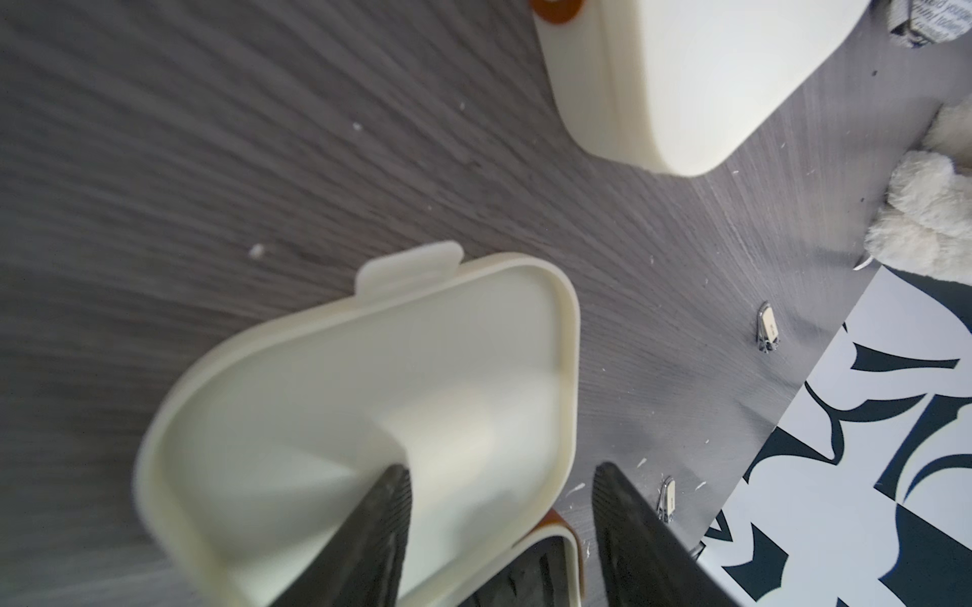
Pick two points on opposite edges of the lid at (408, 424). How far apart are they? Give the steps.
True size ≈ 12.7 cm
Endpoints: (152, 424), (575, 424)
Size in the image = 575 − 152 = 423 px
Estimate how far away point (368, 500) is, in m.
0.078
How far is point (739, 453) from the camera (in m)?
0.467
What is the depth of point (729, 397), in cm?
30.6
